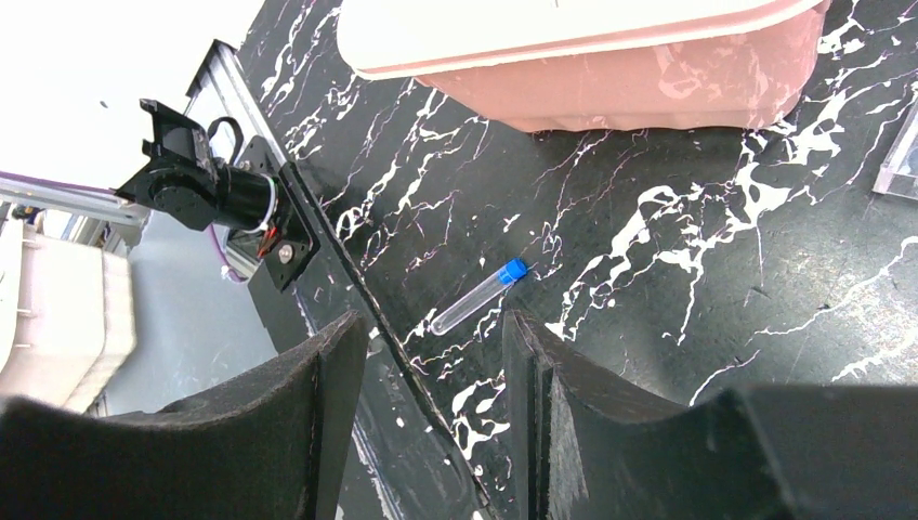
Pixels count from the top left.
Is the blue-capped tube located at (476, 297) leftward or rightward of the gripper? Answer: Right.
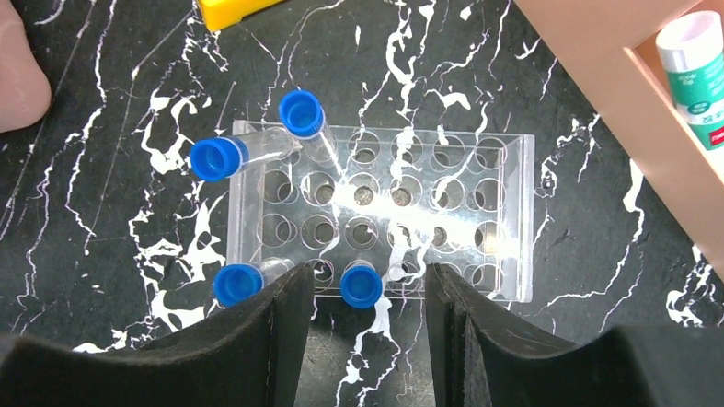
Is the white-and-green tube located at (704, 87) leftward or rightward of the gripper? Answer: Right.
